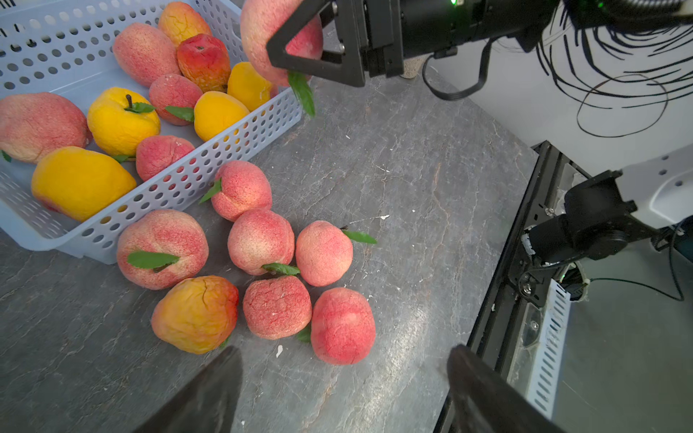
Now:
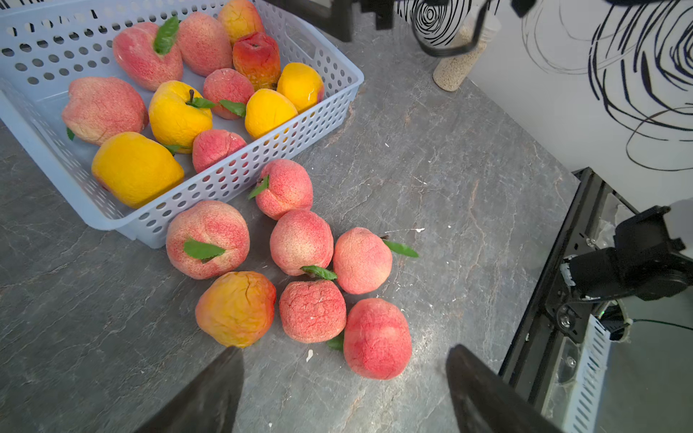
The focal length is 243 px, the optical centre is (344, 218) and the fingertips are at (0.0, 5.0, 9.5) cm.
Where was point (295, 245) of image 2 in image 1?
[250, 244]
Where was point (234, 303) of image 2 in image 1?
[190, 309]
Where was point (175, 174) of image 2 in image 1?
[127, 184]
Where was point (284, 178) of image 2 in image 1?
[237, 179]
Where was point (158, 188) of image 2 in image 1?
[105, 202]
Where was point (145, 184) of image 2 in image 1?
[100, 197]
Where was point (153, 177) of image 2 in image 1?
[107, 189]
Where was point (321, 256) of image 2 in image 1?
[279, 252]
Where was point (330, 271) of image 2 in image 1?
[293, 266]
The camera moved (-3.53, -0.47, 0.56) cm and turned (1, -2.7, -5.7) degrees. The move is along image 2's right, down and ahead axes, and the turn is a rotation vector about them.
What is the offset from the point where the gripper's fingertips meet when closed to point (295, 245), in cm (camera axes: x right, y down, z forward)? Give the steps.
Match in image 1: (250, 244)
Lens distortion: small
With the camera's turn undone = (250, 244) rotated by (-1, 2.7, 5.7) degrees = (261, 239)
Disparity in x = 261 - 295 = -34 px
Pixels from centre = 261 - 344 = -83 px
Depth = (focal length * move right - pixels from centre * move ahead) / disparity = (243 * (-3.53) - (-83) * 0.56) / (-34) = (-857.79 - (-46.48)) / (-34) = -811.31 / (-34) = 23.9 cm
Right of the camera ~ -4.8 cm
Down from the camera ~ 2.5 cm
Offset = (right, down, depth) - fingertips = (-4.8, 2.5, 23.9) - (0.0, 5.0, 9.5) = (-4.8, -2.5, 14.4) cm
If I closed now, would that point be between the fingertips? no
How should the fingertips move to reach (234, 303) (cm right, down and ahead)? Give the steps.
Match in image 1: (190, 309)
Lens distortion: small
With the camera's turn undone = (190, 309) rotated by (-1, 2.7, 5.7) degrees = (197, 296)
Disparity in x = 197 - 234 = -37 px
Pixels from centre = 197 - 344 = -147 px
Depth = (focal length * move right - pixels from centre * move ahead) / disparity = (243 * (-3.53) - (-147) * 0.56) / (-37) = (-857.79 - (-82.32)) / (-37) = -775.47 / (-37) = 21.0 cm
Right of the camera ~ -9.5 cm
Down from the camera ~ 6.9 cm
Offset = (right, down, depth) - fingertips = (-9.5, 6.9, 21.0) - (0.0, 5.0, 9.5) = (-9.5, 1.9, 11.5) cm
If I closed now, would that point be between the fingertips? no
